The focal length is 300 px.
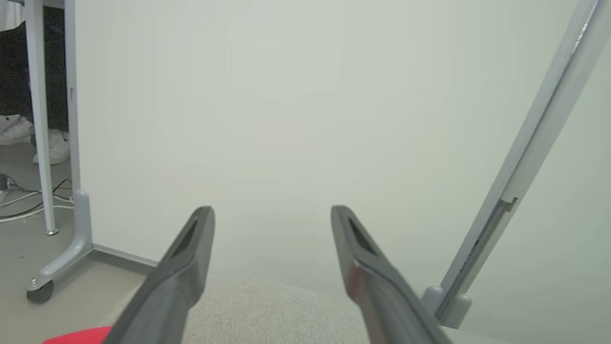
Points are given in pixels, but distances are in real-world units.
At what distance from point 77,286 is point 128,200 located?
0.904 ft

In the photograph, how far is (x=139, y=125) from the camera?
2.148 ft

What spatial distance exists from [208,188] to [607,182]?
0.833m

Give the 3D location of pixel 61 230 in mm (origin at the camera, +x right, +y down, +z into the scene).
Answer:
(-811, 191, 896)

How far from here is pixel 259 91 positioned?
616 mm

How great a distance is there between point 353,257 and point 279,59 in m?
0.572

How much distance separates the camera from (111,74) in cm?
62.4

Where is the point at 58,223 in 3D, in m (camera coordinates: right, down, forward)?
(-0.842, 0.173, 0.920)

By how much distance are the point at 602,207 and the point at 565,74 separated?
289mm

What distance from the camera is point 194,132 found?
65.0 cm

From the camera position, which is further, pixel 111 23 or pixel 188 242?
pixel 111 23

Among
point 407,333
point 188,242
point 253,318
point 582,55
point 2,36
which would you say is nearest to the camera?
point 407,333

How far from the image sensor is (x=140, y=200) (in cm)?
71.3

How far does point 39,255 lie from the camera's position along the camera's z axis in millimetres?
770

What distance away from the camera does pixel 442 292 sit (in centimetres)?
71.9

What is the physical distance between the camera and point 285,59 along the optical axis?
595 mm

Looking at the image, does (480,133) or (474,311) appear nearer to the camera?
(480,133)

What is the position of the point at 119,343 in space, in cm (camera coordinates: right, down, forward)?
(-3.7, 3.4, 5.3)

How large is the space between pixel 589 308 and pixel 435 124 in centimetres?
58.7

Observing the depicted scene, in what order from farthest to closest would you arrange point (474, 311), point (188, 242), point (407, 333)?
1. point (474, 311)
2. point (188, 242)
3. point (407, 333)

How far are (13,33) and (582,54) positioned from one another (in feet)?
6.247

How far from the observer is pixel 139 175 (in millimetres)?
692

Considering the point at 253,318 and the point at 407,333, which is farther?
the point at 253,318
